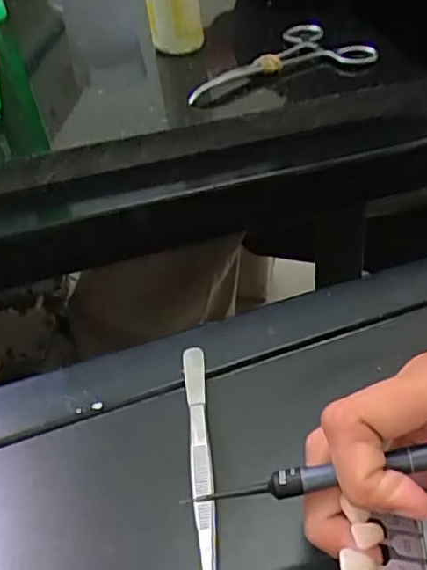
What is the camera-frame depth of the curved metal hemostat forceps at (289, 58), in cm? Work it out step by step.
Edges: (187, 99), (379, 53)
Real span across the line of sight ≈ 11.8 cm
Span in the image = √((379 − 187)² + (99 − 53)²) = 197 px
Focal length ≈ 600 px
Distance from the camera = focal length × real span / span in the image = 600 × 11.8 / 197 = 35.9 cm
